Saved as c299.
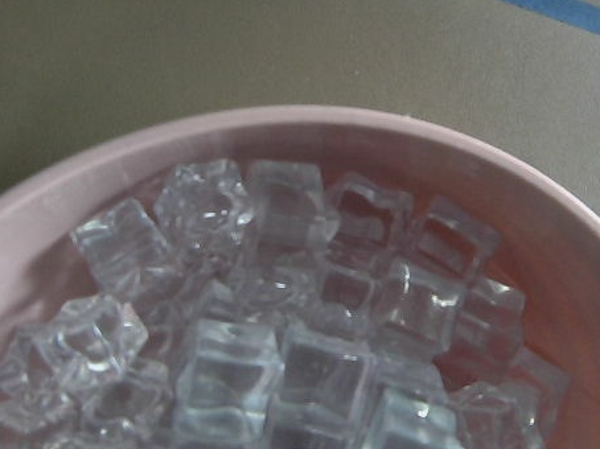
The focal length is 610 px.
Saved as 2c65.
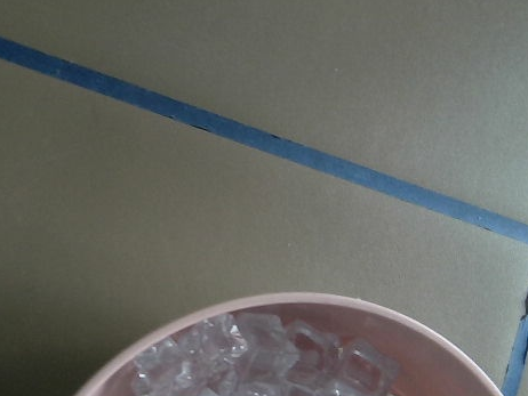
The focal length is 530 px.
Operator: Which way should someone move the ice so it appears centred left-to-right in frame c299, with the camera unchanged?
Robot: right
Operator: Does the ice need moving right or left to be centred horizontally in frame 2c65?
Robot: left
